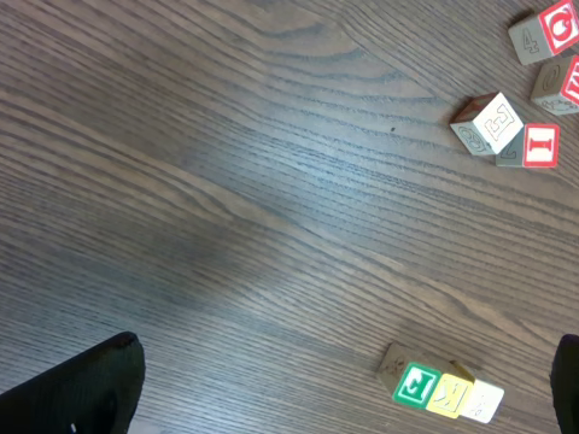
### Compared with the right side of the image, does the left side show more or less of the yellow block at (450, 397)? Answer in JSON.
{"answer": "less"}

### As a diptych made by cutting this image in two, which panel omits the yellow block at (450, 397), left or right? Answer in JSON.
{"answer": "left"}

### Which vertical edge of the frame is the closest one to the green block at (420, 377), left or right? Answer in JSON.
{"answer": "right"}

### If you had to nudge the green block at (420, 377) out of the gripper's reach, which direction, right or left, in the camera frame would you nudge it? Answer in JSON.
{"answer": "right"}

